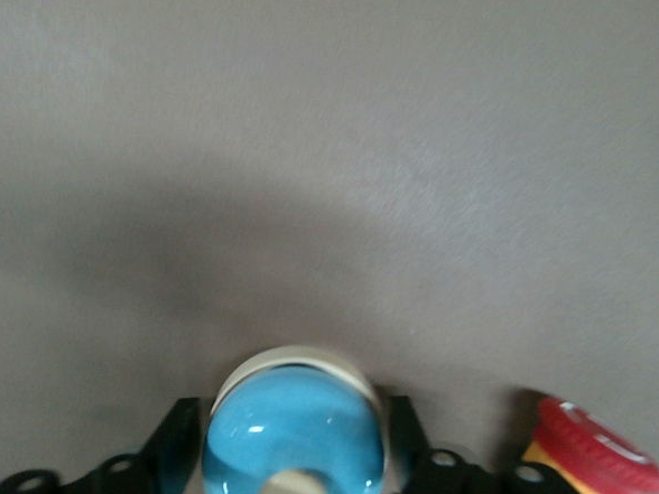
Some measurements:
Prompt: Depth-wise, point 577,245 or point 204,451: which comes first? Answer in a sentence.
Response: It looks like point 204,451 is nearer.

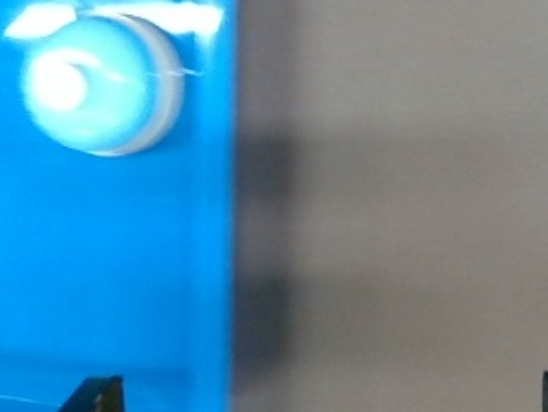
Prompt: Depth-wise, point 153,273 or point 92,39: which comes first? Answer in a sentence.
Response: It looks like point 92,39 is nearer.

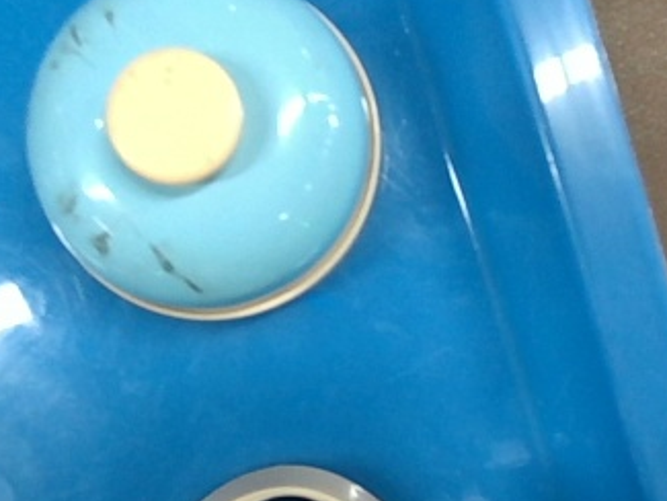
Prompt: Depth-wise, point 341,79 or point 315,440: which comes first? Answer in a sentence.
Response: It looks like point 341,79 is nearer.

